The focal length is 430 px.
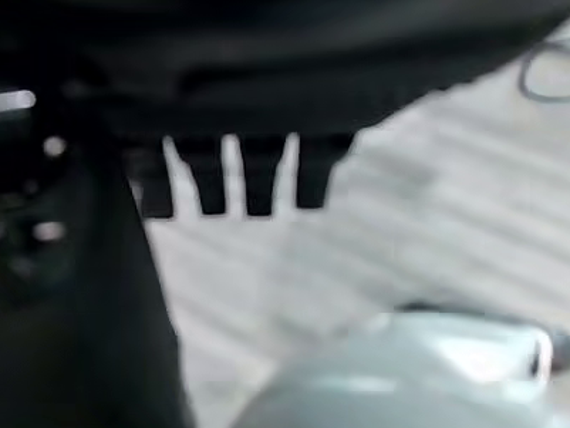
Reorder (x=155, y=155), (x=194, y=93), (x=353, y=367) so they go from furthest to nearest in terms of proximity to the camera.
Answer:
(x=353, y=367) > (x=155, y=155) > (x=194, y=93)

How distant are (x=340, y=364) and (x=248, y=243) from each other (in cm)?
50.6

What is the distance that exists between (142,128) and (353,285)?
1.837ft

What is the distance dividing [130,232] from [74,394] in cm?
2.7

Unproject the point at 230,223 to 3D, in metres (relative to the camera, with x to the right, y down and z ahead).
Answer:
(-0.083, 0.015, 0.639)

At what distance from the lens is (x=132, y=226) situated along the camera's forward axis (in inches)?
2.73

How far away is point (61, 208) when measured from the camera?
5.8cm

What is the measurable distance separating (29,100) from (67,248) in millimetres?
21

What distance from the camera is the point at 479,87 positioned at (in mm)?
638

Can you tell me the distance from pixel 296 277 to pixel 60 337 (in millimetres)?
559

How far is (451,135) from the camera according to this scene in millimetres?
629

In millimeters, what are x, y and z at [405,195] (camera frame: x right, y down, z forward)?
(169, -26, 620)

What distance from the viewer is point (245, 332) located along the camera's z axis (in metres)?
0.607

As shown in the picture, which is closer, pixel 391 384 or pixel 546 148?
pixel 391 384

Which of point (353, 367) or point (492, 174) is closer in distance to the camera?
point (353, 367)

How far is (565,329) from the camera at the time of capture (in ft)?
1.870

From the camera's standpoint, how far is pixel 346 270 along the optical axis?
0.608 metres

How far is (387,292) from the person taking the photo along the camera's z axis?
0.598 m

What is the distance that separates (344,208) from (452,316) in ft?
0.661

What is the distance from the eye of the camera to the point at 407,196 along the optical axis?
619 millimetres

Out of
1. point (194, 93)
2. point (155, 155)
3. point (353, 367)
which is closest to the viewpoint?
point (194, 93)

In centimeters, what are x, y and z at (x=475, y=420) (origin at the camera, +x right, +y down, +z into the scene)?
(4.0, 4.3, 9.3)

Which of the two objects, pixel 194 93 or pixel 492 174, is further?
pixel 492 174
